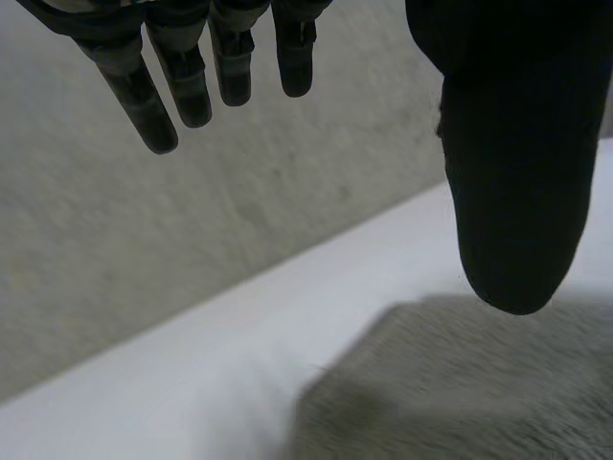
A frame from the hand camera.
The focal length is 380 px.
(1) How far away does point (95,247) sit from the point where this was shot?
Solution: 553 mm.
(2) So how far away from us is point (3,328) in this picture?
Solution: 516 mm.
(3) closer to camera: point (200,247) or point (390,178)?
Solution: Point (200,247).
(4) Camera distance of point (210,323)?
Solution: 531 mm.
